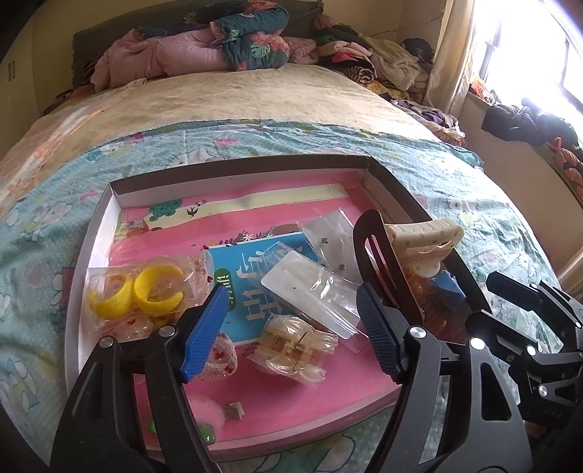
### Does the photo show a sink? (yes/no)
no

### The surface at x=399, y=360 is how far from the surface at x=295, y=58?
159.9 cm

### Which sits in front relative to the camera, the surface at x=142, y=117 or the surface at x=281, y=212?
the surface at x=281, y=212

